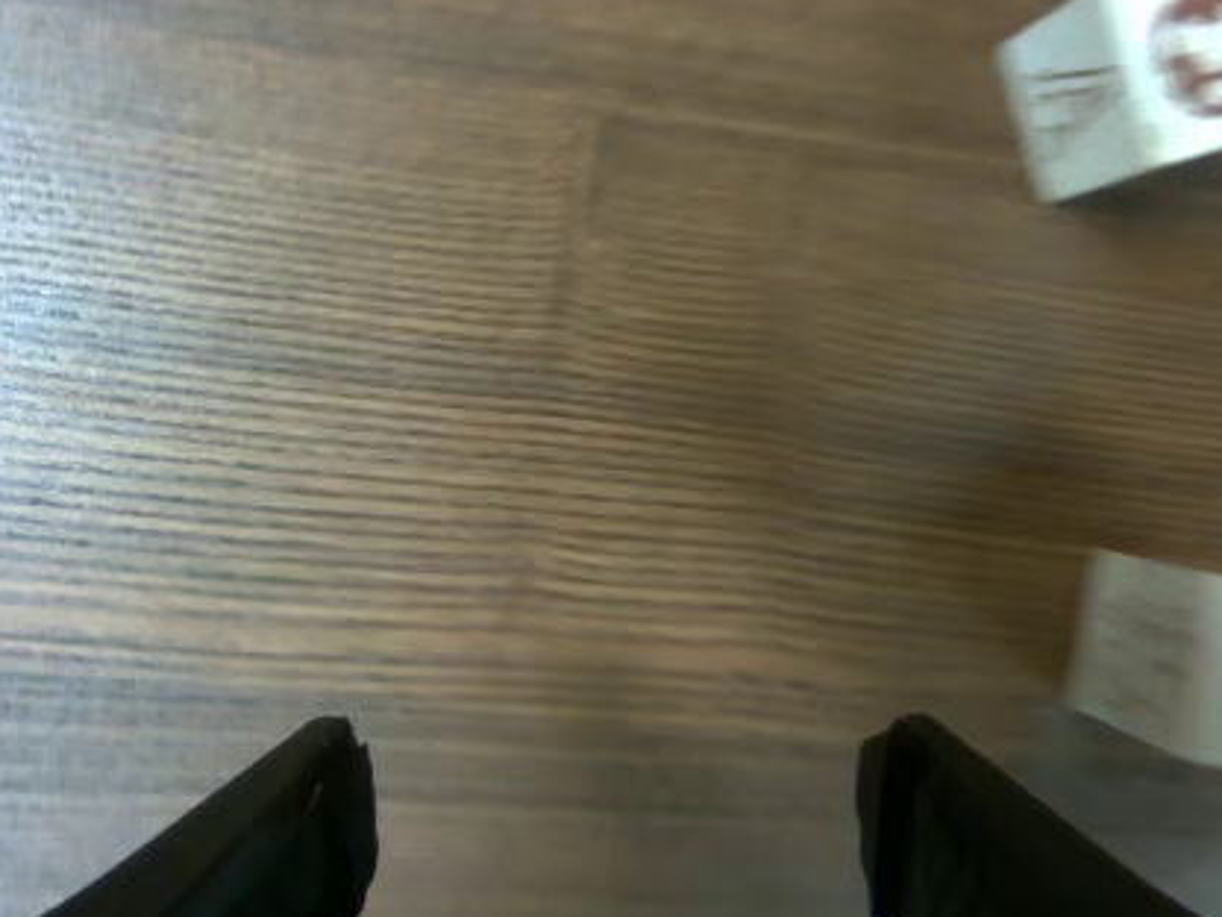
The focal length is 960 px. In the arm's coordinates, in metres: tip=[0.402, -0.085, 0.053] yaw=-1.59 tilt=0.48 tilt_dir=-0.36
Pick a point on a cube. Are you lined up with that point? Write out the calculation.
Cube: pixel (1161, 72)
Spot straight below the gripper: (556, 628)
Error right in the picture: about 0.089 m
Error up in the picture: about 0.090 m
Picture right, in the arm's axes = (cos(yaw), sin(yaw)) = (cos(-1.59), sin(-1.59)) = (-0.019, -1.000)
Picture up, in the arm's axes = (-sin(yaw), cos(yaw)) = (1.000, -0.019)
Move = error right * picture right + error up * picture up = 0.089 * (-0.019, -1.000) + 0.090 * (1.000, -0.019) = (0.088, -0.091) m
Target = tip + move = (0.402, -0.085) + (0.088, -0.091) = (0.490, -0.176) m
Distance to move = sqrt(0.088^2 + (-0.091)^2) = 0.127 m
Lined up (within 0.02 m)? 0.127 >= 0.02, so no
